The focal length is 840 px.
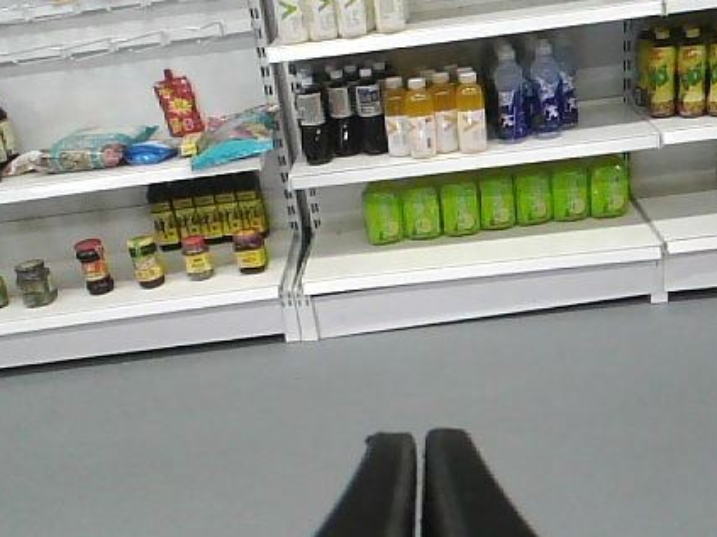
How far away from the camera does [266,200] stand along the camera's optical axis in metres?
2.323

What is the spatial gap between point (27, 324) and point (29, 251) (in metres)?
0.380

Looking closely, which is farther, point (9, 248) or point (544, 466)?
point (9, 248)

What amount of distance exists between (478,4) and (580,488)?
4.058ft

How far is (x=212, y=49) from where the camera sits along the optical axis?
87.19 inches

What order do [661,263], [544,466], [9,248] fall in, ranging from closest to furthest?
1. [544,466]
2. [661,263]
3. [9,248]

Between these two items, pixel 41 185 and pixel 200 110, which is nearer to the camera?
pixel 41 185

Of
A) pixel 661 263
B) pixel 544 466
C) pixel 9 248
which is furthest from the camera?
pixel 9 248

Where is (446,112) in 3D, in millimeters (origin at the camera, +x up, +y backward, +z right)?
(364, -1956, 204)

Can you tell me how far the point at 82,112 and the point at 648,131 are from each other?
1456 mm

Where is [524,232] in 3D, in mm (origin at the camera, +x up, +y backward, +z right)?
(92, -2146, 427)

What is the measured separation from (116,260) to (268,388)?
0.681 m

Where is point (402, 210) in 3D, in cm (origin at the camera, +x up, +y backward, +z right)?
(15.0, -217.8, 11.3)

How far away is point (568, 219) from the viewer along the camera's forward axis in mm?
2167

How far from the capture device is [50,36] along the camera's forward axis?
7.263 ft

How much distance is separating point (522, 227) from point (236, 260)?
755 millimetres

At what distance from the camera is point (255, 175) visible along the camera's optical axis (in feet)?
7.346

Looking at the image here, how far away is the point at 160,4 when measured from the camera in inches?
85.39

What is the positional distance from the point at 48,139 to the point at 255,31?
64.4 centimetres

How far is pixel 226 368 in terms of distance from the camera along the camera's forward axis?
6.773 feet

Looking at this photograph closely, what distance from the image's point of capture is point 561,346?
192.3cm

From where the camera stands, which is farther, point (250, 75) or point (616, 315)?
point (250, 75)

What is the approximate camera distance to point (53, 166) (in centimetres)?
210.7
